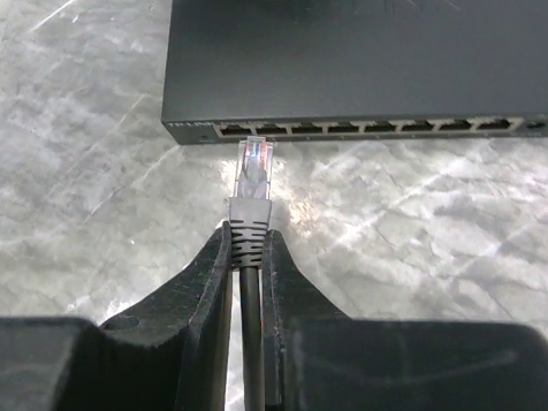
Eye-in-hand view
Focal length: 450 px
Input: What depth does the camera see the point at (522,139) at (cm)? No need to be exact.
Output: ~19 centimetres
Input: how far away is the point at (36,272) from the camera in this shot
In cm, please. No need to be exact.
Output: ~19 centimetres
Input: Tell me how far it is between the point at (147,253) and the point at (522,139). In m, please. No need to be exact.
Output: ~0.16 metres
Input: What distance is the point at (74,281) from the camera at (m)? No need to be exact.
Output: ~0.19 metres
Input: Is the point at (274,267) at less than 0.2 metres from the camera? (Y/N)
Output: Y
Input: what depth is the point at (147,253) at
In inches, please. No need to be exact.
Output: ~8 inches
